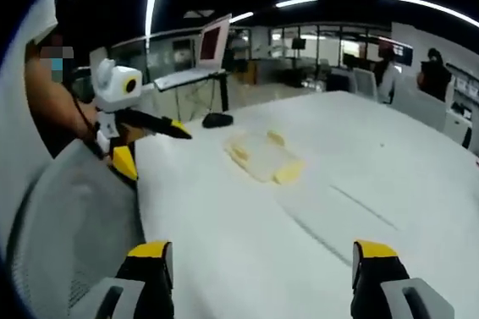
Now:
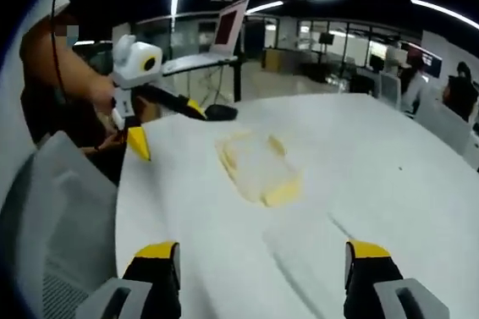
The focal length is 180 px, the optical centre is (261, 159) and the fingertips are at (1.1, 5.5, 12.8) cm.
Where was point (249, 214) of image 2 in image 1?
[266, 192]
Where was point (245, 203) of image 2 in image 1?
[258, 185]
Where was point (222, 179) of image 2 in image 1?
[234, 171]
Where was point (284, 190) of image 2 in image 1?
[291, 171]
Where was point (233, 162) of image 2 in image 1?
[243, 155]
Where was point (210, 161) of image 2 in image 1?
[219, 159]
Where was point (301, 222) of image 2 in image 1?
[311, 193]
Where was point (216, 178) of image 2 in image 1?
[227, 173]
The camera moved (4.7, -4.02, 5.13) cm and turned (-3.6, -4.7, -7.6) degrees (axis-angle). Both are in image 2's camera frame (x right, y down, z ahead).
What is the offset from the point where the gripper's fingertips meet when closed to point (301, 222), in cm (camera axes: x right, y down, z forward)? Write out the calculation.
Match in image 1: (311, 193)
Lens distortion: too large to triangulate
Estimated depth: about 24.2 cm
Right of the camera: about 5.8 cm
Down from the camera: about 9.1 cm
From the fingertips = (right, down, depth) - fingertips = (5.8, 9.1, 24.2) - (1.1, 5.5, 12.8) = (4.7, 3.6, 11.4) cm
Between the fingers? no
